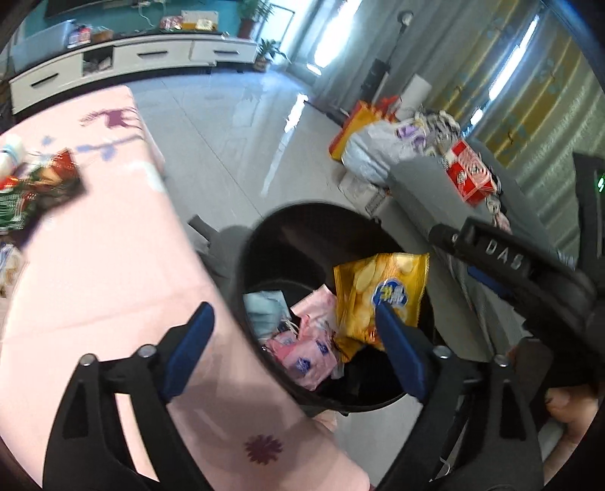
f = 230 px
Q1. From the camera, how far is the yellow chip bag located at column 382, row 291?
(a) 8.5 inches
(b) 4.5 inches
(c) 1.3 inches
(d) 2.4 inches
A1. a

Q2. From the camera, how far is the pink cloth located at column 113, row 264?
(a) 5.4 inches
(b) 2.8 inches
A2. a

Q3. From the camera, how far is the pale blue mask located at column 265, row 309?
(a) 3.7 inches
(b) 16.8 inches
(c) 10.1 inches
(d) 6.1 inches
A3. c

